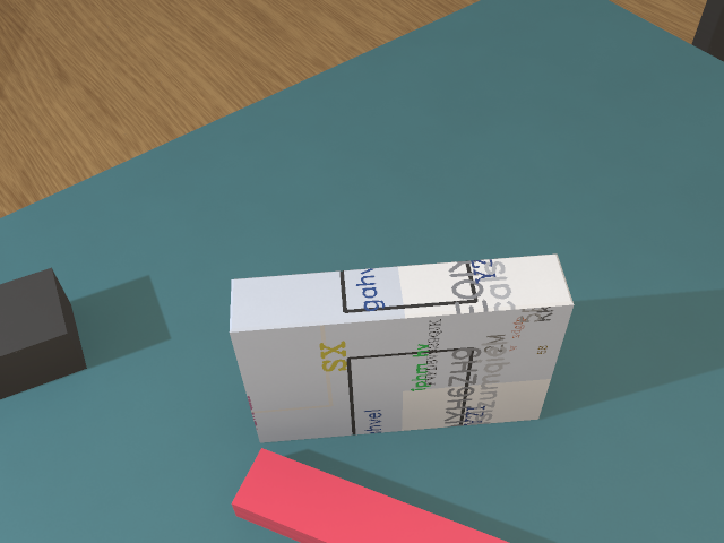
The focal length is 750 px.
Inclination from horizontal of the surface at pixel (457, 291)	0°
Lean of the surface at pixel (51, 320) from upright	90°
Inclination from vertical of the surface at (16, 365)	0°
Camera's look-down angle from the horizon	50°
